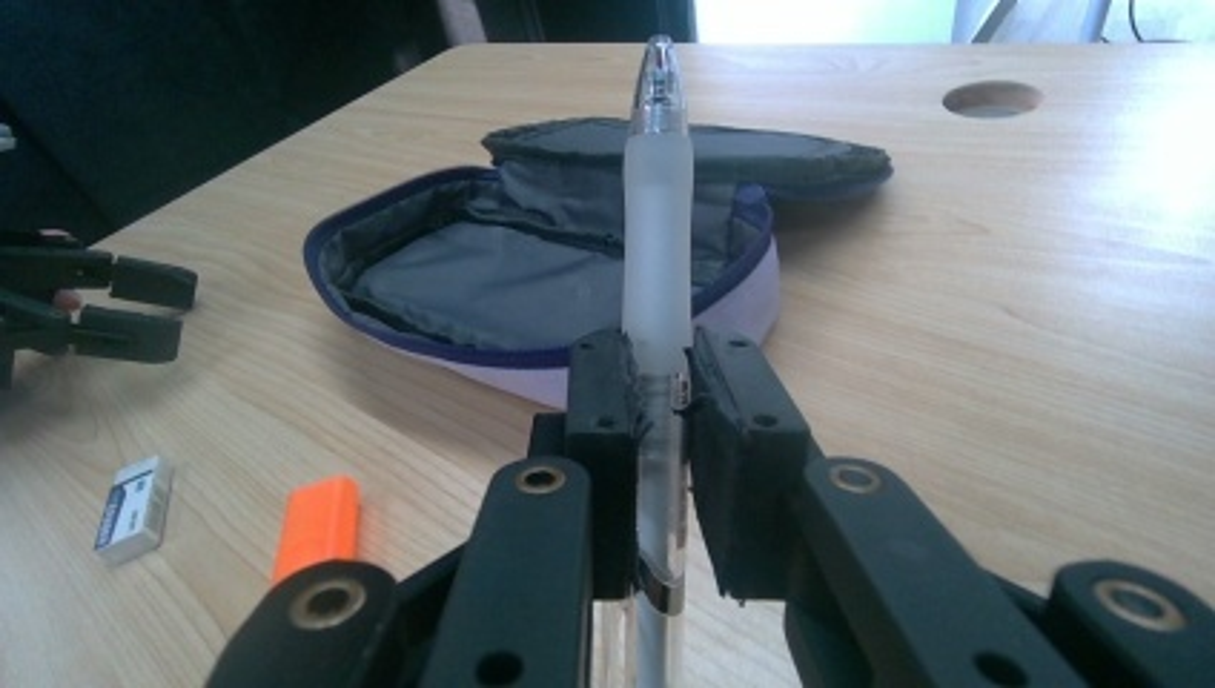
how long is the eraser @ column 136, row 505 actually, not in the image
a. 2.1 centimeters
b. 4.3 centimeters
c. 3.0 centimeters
b.
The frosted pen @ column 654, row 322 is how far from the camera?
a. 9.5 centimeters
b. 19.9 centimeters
a.
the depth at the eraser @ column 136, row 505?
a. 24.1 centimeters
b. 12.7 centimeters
a.
